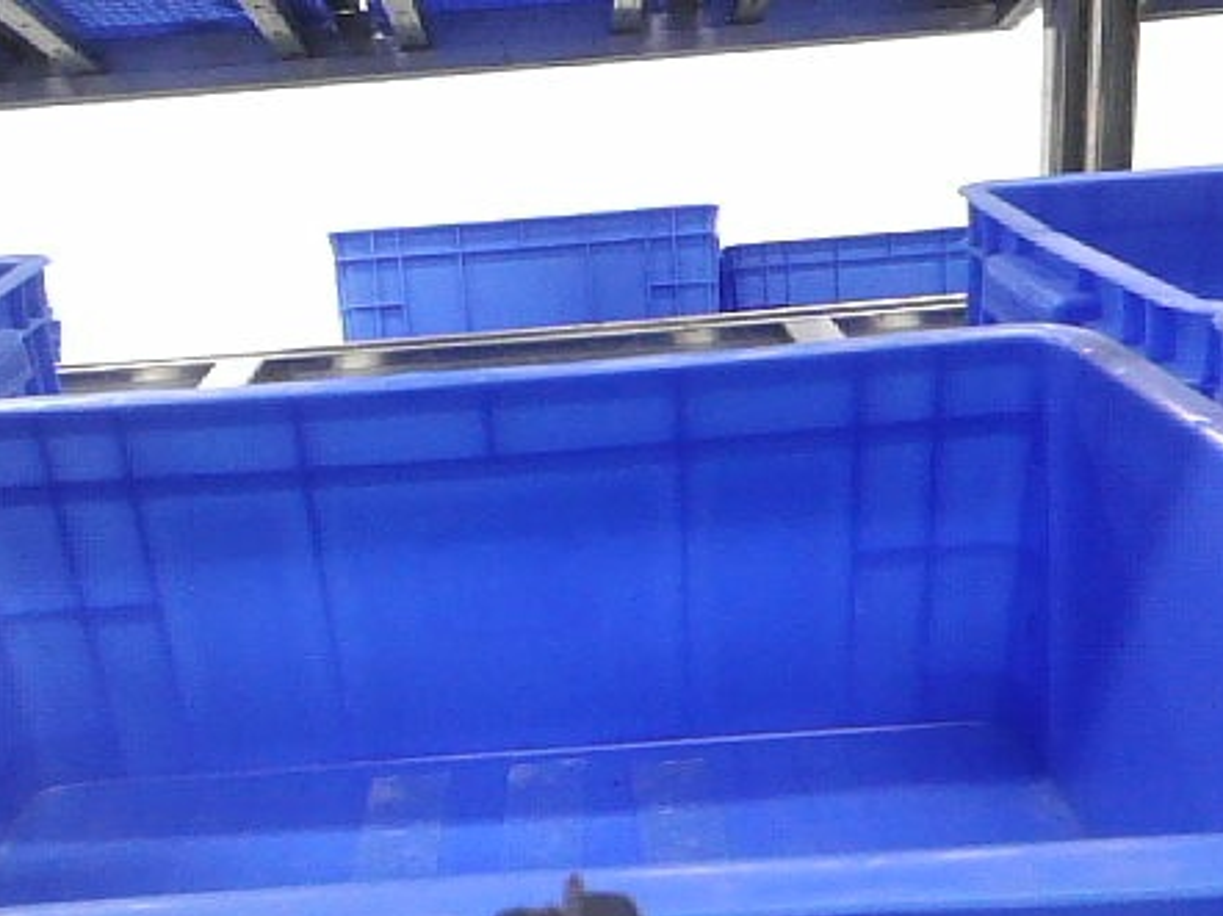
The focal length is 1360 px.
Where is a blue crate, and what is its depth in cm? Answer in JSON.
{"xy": [599, 264], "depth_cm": 151.6}
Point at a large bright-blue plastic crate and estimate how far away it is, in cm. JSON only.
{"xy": [125, 745], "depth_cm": 55.0}
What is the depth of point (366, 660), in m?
0.534
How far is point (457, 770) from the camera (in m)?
0.547
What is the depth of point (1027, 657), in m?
0.523
